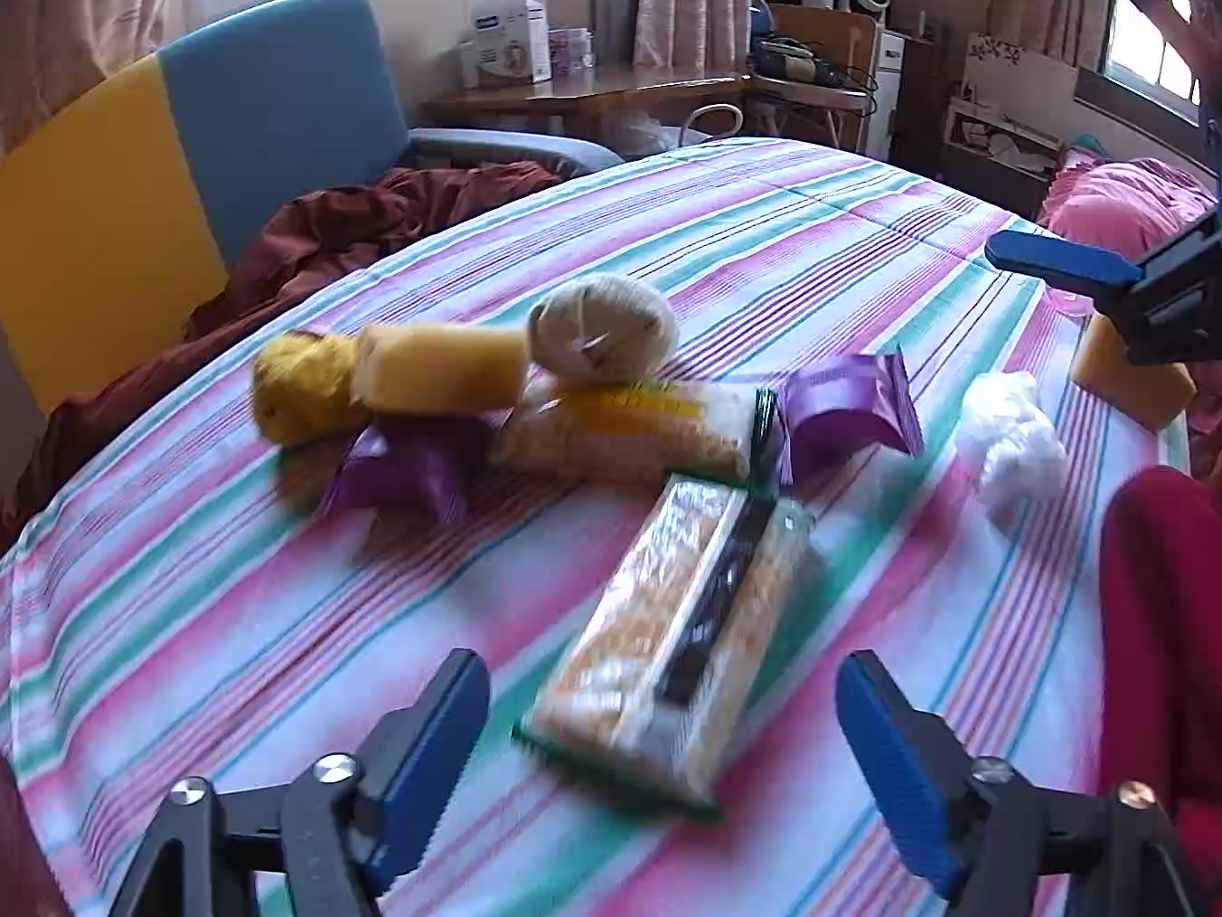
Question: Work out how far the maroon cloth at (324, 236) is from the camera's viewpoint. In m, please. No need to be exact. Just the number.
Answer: 0.43

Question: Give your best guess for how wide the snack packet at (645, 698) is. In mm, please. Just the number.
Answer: 48

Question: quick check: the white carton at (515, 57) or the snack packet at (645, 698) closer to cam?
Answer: snack packet

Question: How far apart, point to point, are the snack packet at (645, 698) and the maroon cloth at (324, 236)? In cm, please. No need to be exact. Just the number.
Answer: 55

